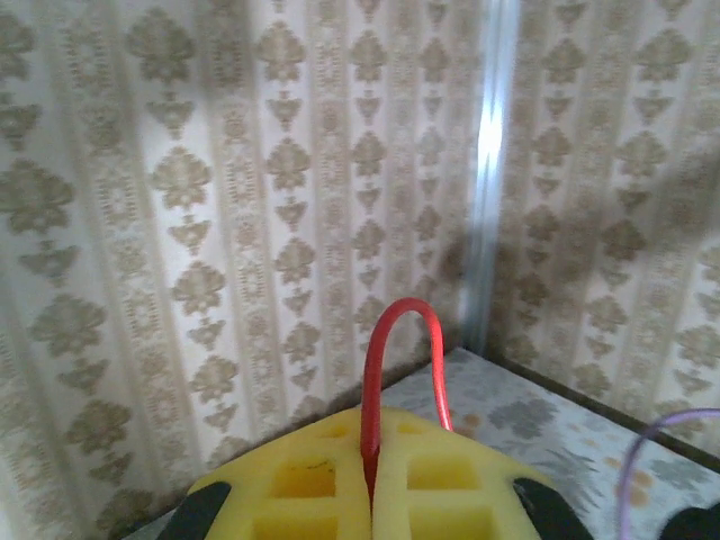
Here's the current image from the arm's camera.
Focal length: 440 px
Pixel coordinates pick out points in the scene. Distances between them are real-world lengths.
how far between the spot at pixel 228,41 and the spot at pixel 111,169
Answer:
About 19.1 cm
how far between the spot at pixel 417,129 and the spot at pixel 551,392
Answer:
About 53.0 cm
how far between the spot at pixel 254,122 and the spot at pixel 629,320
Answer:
About 66.2 cm
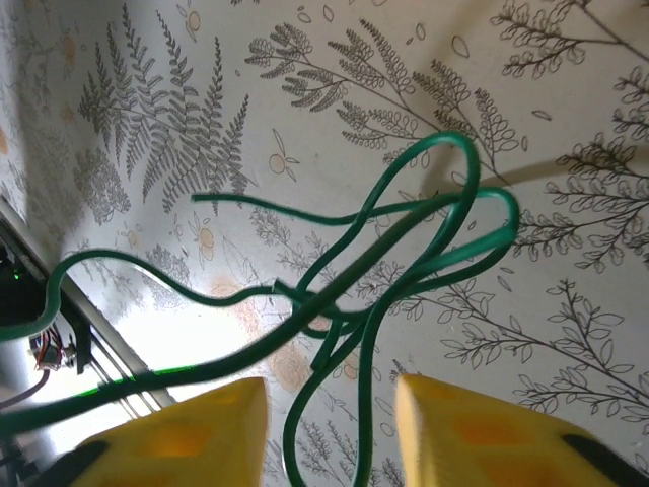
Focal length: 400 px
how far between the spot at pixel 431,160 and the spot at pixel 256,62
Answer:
About 8.2 cm
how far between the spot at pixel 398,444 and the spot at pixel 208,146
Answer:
About 15.3 cm
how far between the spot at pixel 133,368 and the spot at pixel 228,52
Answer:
About 26.3 cm
